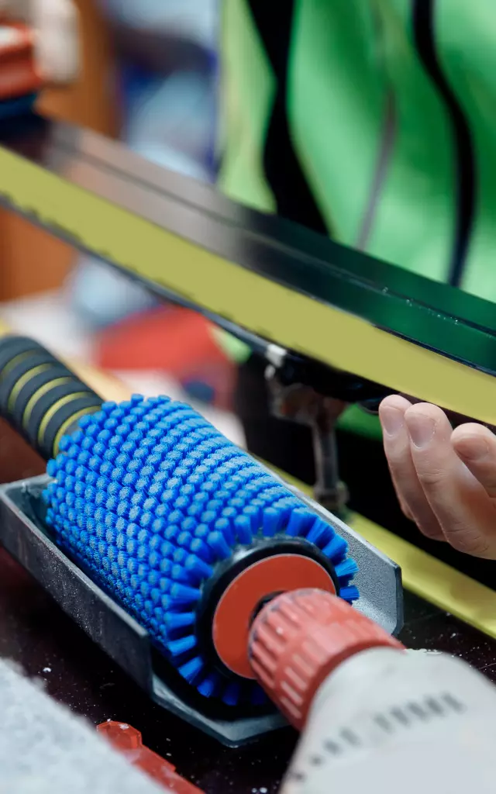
whats closer to the camera the red plastic part seen at (x=306, y=646) or the black foam padding seen at (x=49, y=403)
=> the red plastic part
Tell me how far into the scene the blue roller brush seen at (x=182, y=529) sits, measured from the camera.
=> 58.4 centimetres
will need to grip the red plastic part seen at (x=306, y=646), how wide is it
=> 4.2 centimetres
Does a 20 centimetres opening suffice to grasp the blue roller brush seen at (x=182, y=529) across its width?
=> yes
